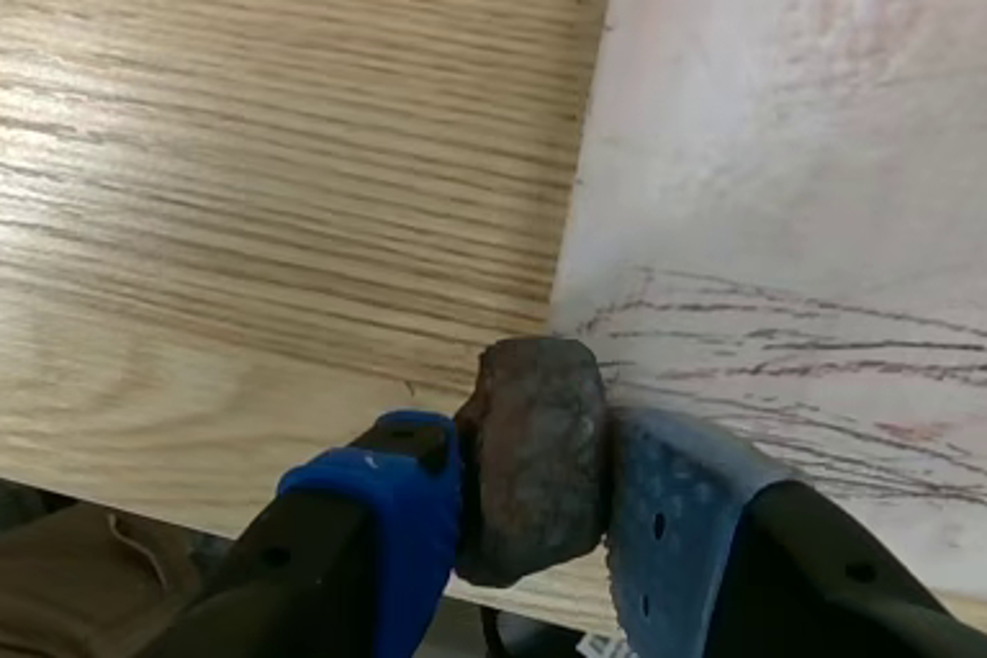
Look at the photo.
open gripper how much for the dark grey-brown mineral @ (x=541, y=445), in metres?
It measures about 0.02 metres.

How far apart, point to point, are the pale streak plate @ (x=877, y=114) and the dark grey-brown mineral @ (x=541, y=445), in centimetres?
The distance is about 6 centimetres.

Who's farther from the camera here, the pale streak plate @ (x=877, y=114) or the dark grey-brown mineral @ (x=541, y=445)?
I'd go with the dark grey-brown mineral.

